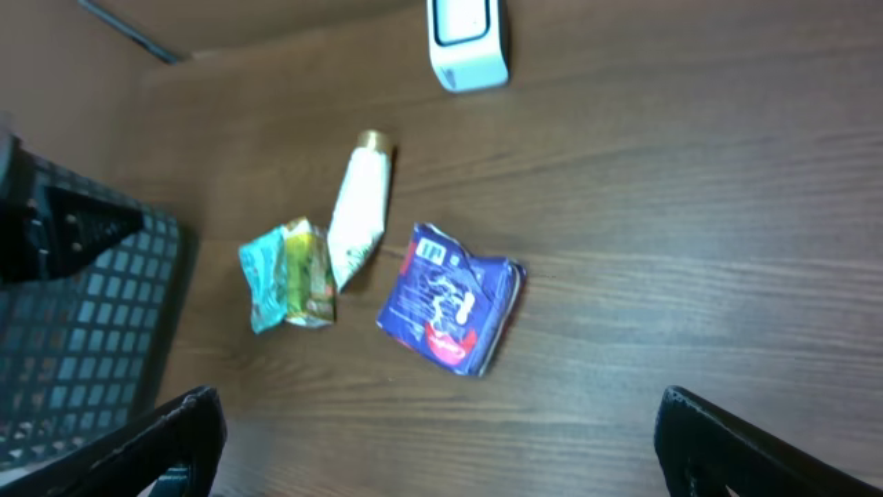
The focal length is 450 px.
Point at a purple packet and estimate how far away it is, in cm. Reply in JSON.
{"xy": [446, 311], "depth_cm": 44.8}
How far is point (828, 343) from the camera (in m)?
0.364
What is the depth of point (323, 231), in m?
0.615
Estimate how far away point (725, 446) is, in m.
0.073
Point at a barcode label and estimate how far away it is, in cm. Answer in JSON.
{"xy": [431, 250], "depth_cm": 47.8}
